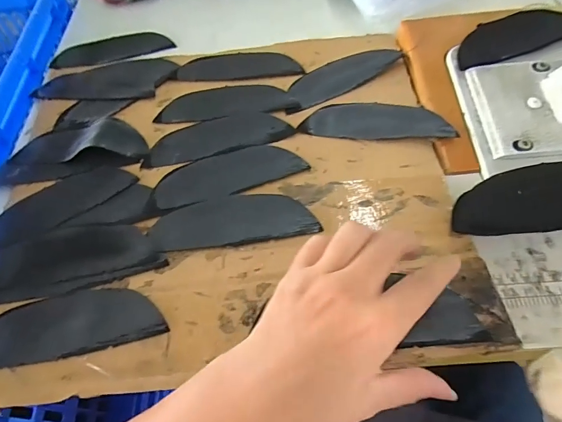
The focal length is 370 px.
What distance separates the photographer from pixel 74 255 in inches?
11.68

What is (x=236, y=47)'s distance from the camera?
17.40 inches

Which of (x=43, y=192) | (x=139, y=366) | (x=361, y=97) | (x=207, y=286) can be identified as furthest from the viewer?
(x=361, y=97)

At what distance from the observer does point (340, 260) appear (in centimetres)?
19.7

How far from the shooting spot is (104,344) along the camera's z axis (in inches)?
10.35

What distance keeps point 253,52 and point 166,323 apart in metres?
0.314

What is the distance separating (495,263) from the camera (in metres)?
0.286

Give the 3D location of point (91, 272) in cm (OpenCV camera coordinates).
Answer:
(-14.8, 4.8, 29.0)

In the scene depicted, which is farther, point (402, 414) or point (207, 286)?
point (402, 414)

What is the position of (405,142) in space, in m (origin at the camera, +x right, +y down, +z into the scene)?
(0.116, -0.064, 0.346)

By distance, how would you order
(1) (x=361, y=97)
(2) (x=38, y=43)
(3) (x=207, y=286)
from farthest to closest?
(2) (x=38, y=43), (1) (x=361, y=97), (3) (x=207, y=286)

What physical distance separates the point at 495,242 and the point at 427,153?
9.8 centimetres

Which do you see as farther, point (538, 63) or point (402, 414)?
point (402, 414)

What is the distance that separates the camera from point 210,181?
328 millimetres

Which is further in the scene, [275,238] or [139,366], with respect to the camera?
[275,238]

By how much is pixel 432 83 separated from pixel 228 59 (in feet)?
0.728

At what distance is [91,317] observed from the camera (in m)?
0.274

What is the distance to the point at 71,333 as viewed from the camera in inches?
10.53

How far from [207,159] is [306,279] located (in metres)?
0.182

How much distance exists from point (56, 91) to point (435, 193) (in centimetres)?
41.1

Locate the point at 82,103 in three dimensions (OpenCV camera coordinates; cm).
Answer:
(-21.1, -11.4, 39.4)

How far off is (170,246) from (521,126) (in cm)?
32.2

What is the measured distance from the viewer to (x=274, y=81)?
0.396 m
